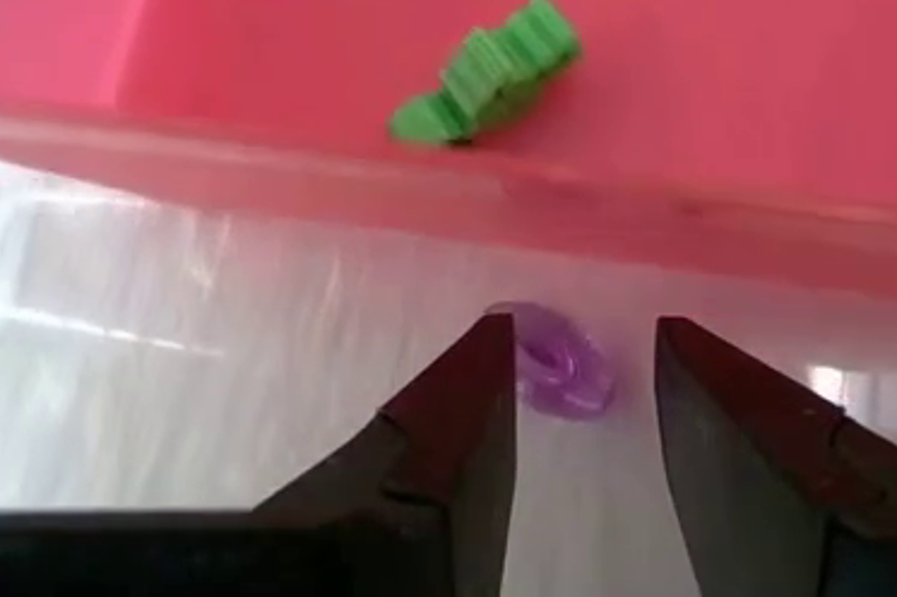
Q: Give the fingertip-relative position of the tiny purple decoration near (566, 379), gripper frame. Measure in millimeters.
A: 2 millimeters left / 11 millimeters down / 11 millimeters forward.
